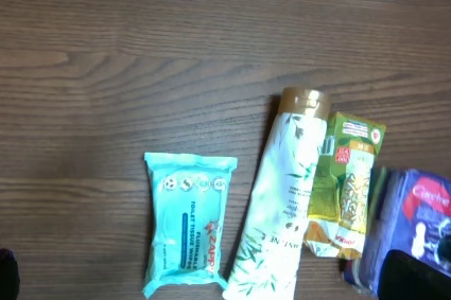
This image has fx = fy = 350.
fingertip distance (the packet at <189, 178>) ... 22.2 cm.
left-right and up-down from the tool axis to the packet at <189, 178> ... Left: 0.3 cm, then down: 9.3 cm.
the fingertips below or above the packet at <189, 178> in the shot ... Below.
